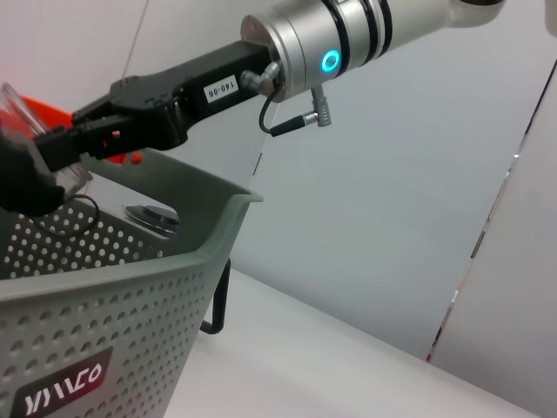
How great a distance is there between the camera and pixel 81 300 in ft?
0.691

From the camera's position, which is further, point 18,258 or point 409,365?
point 409,365

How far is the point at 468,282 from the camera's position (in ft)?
2.766

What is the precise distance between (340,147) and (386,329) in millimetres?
310

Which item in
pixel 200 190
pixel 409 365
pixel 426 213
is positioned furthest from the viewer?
pixel 426 213

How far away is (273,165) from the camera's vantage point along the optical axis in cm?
91.2

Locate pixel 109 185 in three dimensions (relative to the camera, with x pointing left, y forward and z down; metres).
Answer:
(0.187, 0.608, -0.032)

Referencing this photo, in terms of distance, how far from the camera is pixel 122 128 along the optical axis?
32.5cm

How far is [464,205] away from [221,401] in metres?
0.541

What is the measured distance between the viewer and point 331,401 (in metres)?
0.545

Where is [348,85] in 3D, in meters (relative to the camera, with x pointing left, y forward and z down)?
(-0.125, 0.875, -0.209)

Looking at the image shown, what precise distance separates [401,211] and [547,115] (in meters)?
0.257

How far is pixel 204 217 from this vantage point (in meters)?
0.400

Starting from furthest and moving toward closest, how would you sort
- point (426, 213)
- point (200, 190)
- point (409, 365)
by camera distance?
point (426, 213) > point (409, 365) > point (200, 190)

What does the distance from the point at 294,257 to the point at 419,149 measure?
0.272 meters

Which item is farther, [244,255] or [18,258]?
[244,255]

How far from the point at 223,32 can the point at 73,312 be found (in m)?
0.549

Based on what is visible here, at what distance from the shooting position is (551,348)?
32.03 inches

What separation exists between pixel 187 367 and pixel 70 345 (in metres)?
0.301

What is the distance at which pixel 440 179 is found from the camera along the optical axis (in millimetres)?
847

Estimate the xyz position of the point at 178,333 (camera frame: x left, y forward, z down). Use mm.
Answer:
(57, 325, 74)

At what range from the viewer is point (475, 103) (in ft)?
2.722
